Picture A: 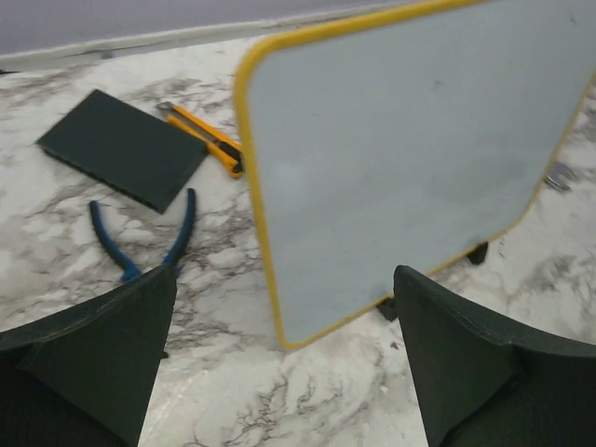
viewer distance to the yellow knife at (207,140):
44.8 cm
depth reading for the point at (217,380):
34.7 cm
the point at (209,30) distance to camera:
56.4 cm
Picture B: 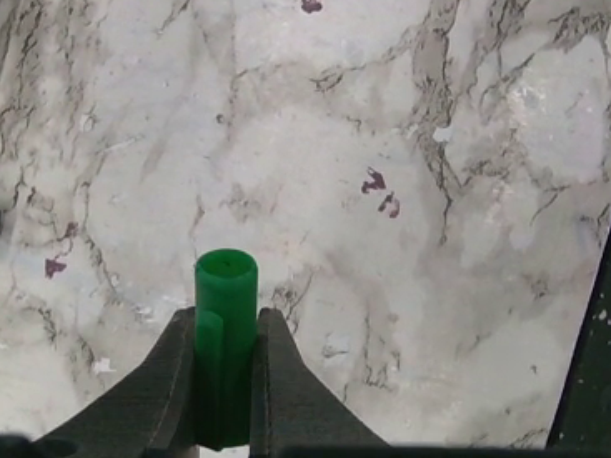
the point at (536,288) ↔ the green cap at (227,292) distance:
18.4 cm
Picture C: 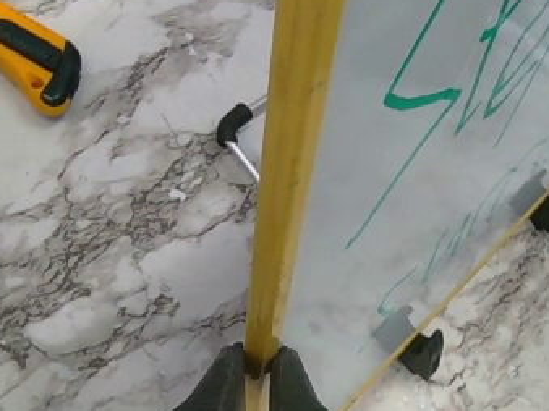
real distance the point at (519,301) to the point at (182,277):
20.7 cm
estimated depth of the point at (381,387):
32.6 cm
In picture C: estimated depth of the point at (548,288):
38.9 cm
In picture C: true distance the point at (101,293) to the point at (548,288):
27.0 cm
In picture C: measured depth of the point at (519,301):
37.8 cm
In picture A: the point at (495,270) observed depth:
45.0 cm
